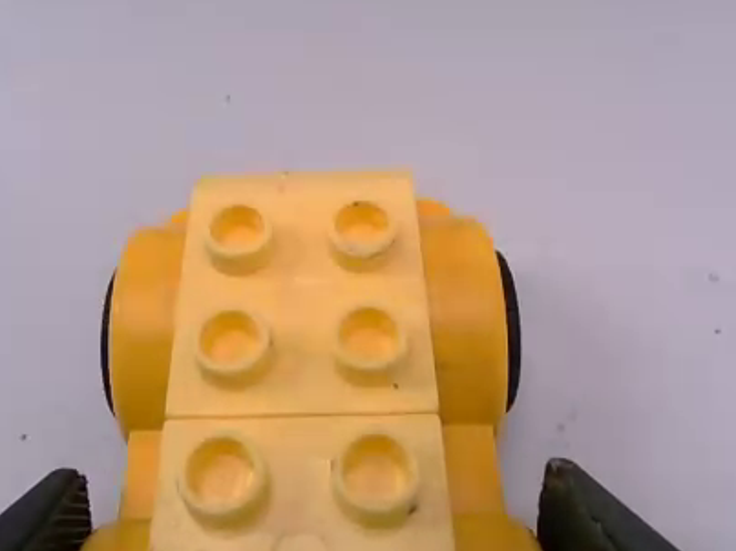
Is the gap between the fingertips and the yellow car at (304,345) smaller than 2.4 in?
yes
